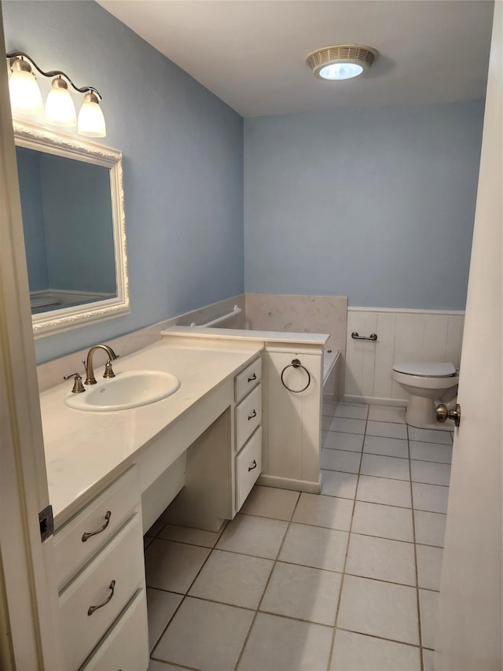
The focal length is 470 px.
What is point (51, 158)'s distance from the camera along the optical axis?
5.79 ft

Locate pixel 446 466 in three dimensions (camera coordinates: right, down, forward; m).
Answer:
(1.15, 0.78, 2.79)

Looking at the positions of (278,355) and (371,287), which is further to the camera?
(371,287)

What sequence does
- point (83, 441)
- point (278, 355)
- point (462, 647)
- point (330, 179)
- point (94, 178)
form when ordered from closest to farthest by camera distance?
point (462, 647)
point (83, 441)
point (94, 178)
point (278, 355)
point (330, 179)

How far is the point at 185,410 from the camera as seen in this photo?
1545 mm

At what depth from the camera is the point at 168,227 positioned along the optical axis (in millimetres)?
2609

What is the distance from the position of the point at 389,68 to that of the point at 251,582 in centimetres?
271

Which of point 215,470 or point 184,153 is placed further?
point 184,153

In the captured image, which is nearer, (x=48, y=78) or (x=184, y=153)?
(x=48, y=78)

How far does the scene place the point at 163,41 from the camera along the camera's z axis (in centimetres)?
230

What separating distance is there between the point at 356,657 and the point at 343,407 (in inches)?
91.3

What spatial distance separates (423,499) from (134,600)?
167 centimetres

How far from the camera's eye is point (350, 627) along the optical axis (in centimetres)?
164

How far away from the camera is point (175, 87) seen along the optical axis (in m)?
2.60

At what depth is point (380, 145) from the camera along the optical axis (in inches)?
136

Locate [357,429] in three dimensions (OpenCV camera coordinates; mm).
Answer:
(745, 664, 3322)

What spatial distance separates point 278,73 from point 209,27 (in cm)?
69

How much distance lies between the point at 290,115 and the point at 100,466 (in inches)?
126

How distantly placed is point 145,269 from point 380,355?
2.11 metres

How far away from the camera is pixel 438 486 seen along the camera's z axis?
8.39 feet

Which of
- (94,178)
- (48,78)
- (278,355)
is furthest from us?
(278,355)

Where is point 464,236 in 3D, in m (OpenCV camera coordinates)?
(1.54, -0.72, 3.43)

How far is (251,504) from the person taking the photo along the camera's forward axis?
2389 millimetres
